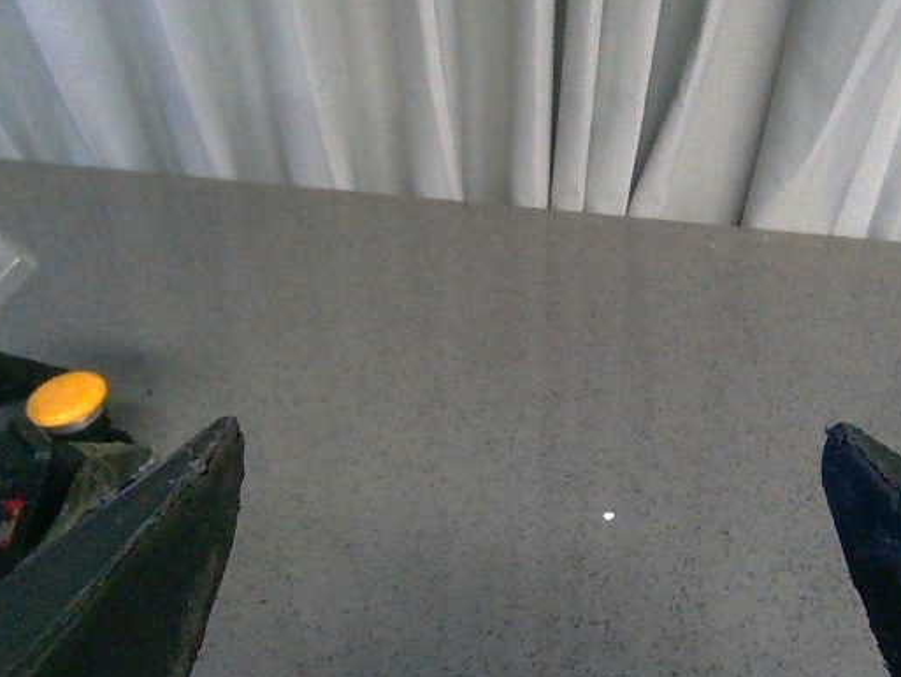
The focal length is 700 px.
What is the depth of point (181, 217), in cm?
69.6
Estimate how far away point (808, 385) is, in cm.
45.8
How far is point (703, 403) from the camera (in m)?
0.448
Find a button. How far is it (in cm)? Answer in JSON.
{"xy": [65, 401], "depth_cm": 35.2}
